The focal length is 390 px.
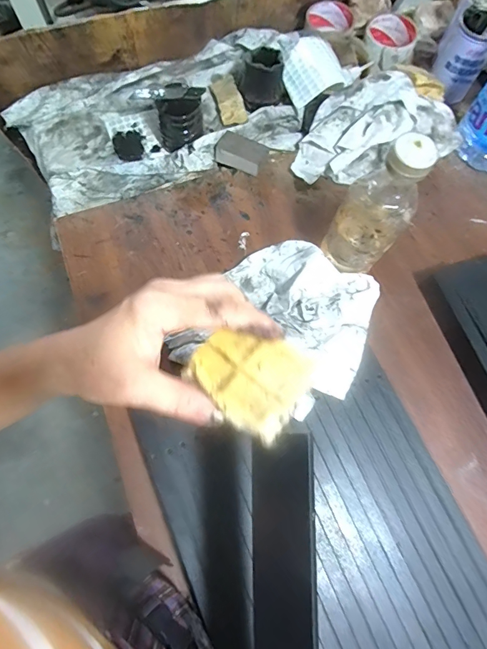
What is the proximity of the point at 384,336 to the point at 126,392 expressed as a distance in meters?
0.366

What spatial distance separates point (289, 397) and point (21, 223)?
1.584 metres

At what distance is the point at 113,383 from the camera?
0.227 metres

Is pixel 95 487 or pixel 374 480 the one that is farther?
pixel 95 487

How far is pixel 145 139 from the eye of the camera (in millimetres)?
598

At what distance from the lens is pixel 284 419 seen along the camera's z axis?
23.3 cm

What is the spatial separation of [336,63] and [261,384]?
0.591 meters

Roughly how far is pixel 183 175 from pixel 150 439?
0.373m

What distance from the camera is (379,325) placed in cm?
50.1

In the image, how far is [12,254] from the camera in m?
1.467

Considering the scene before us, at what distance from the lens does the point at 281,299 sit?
0.500 m

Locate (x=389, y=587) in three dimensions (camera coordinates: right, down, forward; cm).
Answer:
(14.2, 25.6, 38.3)

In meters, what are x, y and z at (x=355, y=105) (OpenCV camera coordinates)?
(0.153, -0.299, 0.537)

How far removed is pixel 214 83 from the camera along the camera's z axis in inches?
23.98

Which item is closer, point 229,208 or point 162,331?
point 162,331

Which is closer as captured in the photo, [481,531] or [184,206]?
[481,531]

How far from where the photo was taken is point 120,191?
1.847 ft

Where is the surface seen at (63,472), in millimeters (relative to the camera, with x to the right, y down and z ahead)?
(-575, 473, 1264)

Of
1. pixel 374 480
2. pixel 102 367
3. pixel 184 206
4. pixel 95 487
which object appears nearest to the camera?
pixel 102 367

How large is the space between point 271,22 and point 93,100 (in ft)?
1.041

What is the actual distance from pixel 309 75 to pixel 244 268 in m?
0.308

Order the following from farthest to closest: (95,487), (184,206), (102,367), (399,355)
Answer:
1. (95,487)
2. (184,206)
3. (399,355)
4. (102,367)

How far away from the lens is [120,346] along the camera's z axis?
0.231 m
